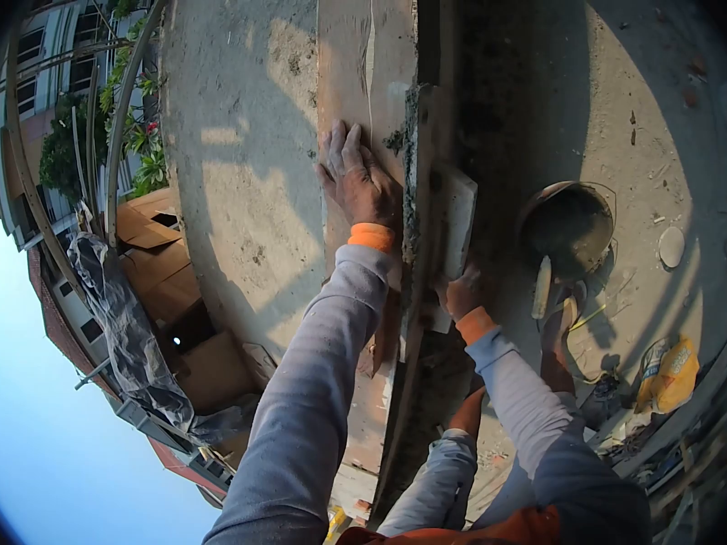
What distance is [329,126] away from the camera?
343 millimetres

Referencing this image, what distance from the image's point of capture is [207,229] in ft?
2.45

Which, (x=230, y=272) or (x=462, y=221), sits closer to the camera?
(x=462, y=221)

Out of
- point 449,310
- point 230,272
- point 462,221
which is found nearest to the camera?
point 462,221

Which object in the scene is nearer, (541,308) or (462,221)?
(462,221)

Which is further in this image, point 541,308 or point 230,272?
point 230,272

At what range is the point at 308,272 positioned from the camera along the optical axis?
24.65 inches

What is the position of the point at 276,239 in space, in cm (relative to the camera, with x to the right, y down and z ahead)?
(-20.2, -7.6, 62.5)

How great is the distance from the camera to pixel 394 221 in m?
0.34

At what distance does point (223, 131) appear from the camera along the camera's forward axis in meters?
0.54

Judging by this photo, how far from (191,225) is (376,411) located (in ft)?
2.62

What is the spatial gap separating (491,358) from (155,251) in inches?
71.90

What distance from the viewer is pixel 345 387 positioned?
27.5 cm

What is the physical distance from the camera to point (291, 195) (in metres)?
0.55

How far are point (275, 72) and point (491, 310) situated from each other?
2.752ft

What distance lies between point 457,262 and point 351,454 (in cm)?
90.3

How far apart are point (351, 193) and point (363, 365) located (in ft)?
1.00

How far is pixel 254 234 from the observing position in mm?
655

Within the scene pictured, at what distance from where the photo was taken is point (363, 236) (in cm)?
33.9

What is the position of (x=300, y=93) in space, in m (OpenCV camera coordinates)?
(-0.113, -0.325, 0.421)

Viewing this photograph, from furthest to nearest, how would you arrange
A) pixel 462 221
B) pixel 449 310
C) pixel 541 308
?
pixel 541 308
pixel 449 310
pixel 462 221

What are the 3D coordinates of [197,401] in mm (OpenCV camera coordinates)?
(-644, 500, 862)

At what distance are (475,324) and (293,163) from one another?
17.12 inches
